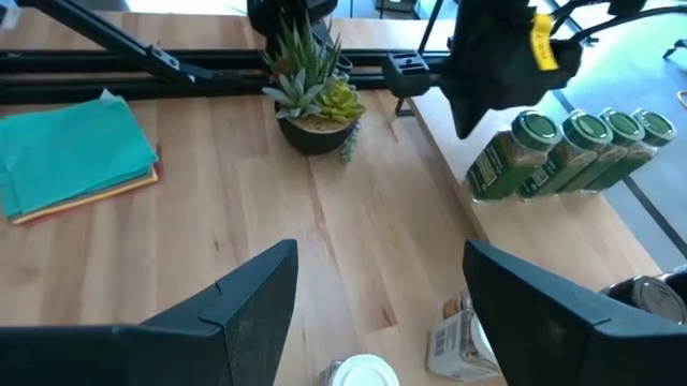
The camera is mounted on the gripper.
Q1. Of the spice jar at (659, 130) or the green-capped jar at (511, 157), which would a left-moving sweep hit last?
A1. the green-capped jar

Q2. Listing them left to right as the camera sees them, which should I name first, the green-capped jar at (511, 157) or the spice jar at (659, 130)?
A2. the green-capped jar

Q3. A curtain is lowered over the photo from its top edge. Which of the round white plastic jar cap at (363, 370) or the green-capped jar at (511, 157) gets covered first?
A3. the green-capped jar

